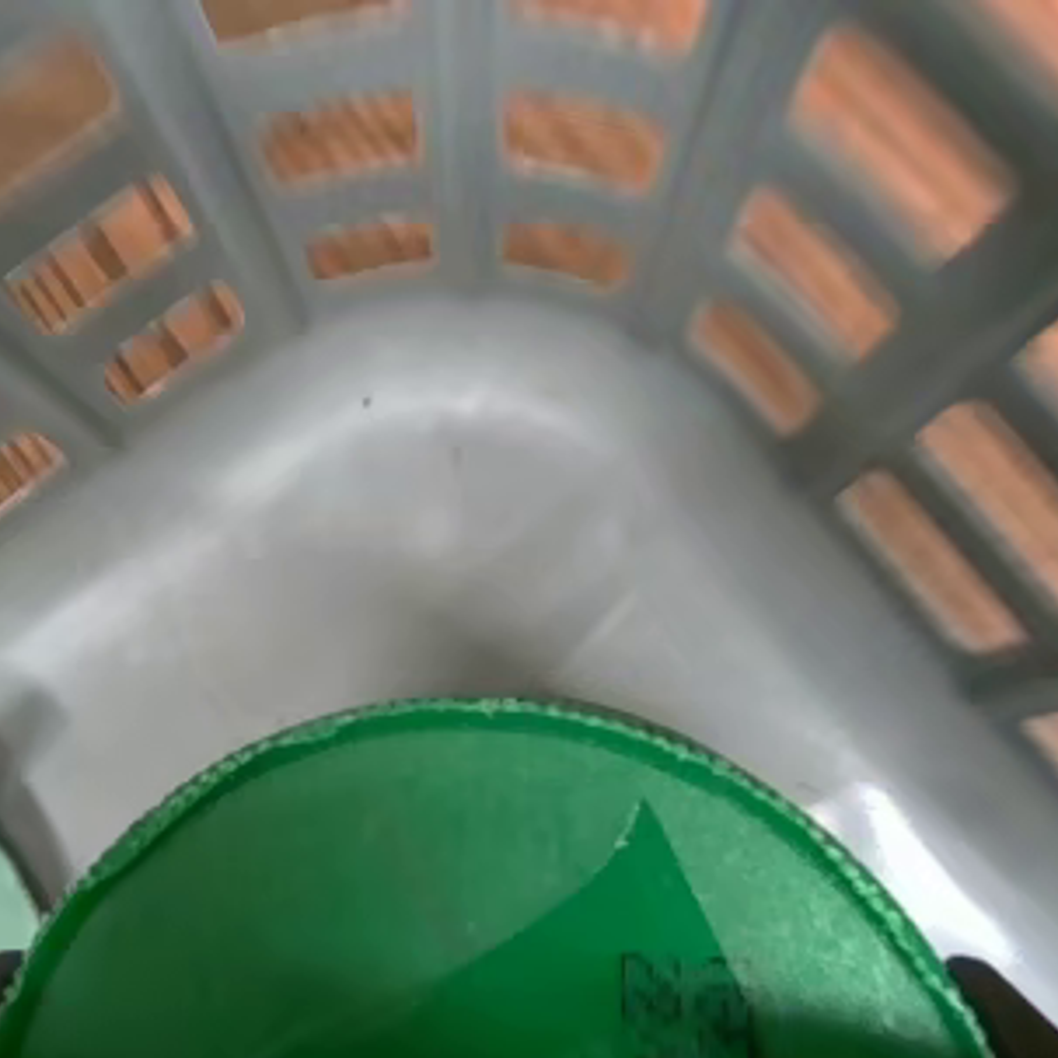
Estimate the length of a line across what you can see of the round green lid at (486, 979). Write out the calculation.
Real size ≈ 5.8 cm
Edges: (19, 979), (944, 979)
Size in the image = 944 - 19 = 925 px
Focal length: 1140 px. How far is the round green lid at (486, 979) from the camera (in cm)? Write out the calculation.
Distance from the camera = focal length × real size / size in the image = 1140 × 5.8 / 925 = 7.1 cm
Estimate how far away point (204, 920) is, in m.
0.072
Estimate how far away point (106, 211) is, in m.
0.120
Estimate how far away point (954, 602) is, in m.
0.134
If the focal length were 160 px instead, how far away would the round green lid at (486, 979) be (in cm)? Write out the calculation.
Distance from the camera = focal length × real size / size in the image = 160 × 5.8 / 925 = 1.0 cm
